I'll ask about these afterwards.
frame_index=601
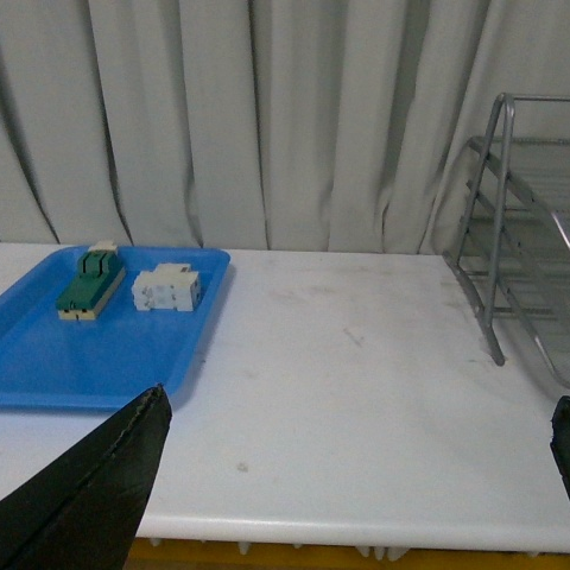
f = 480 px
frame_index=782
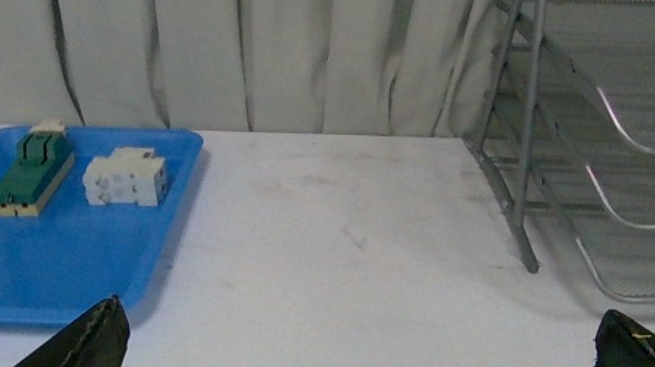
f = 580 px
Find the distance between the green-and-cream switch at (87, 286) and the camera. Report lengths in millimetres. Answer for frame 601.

601 millimetres

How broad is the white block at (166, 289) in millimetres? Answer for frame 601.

83 millimetres

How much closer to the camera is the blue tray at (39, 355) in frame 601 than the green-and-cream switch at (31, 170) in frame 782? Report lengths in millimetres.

84 millimetres

